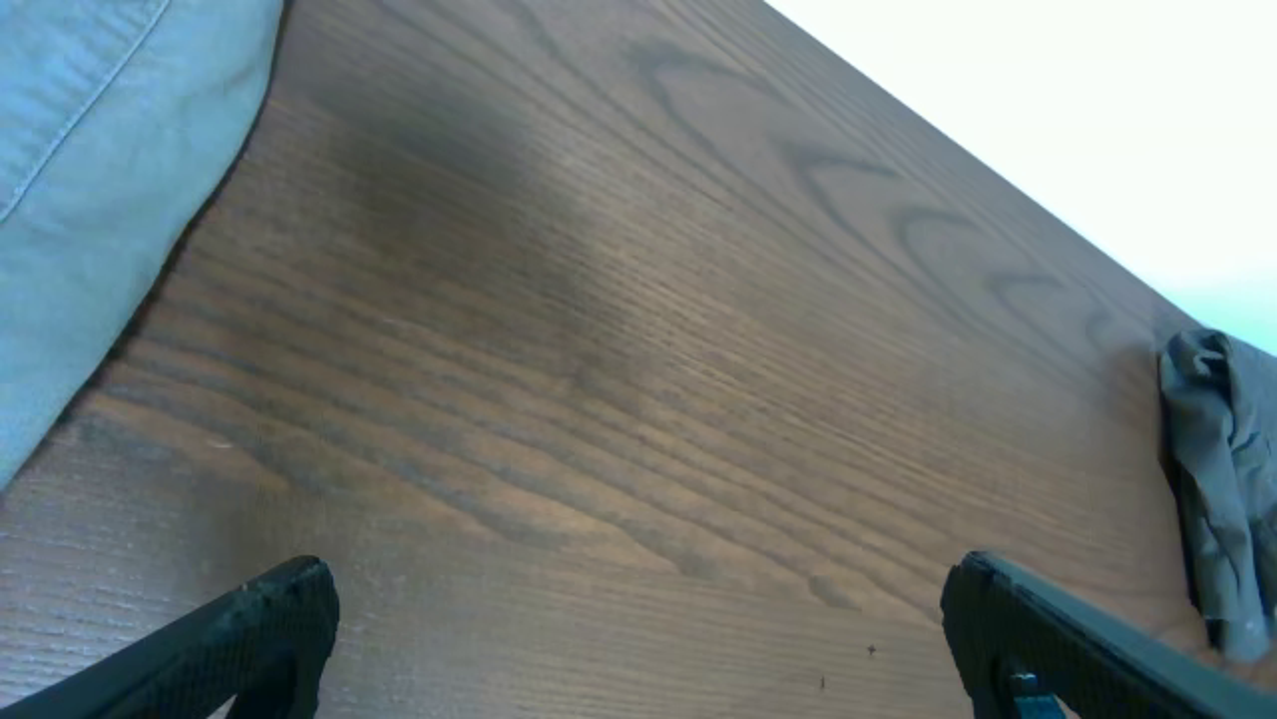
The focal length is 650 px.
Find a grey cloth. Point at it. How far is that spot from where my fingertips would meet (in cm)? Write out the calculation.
Where the fingertips would meet: at (638, 589), depth ≈ 9.5 cm
Grey cloth: at (1218, 372), depth ≈ 55.6 cm
Forward = object depth - fingertip depth = 55.6 - 9.5 = 46.1 cm
Right of the fingertips ≈ 49.8 cm
Down from the fingertips ≈ -2.3 cm
Total distance = sqrt(forward^2 + right^2 + down^2) = sqrt(46.1^2 + 49.8^2 + (-2.3)^2) = 67.9 cm
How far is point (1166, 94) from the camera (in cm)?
42.5
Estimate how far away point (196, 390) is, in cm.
21.2
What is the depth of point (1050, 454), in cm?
47.9
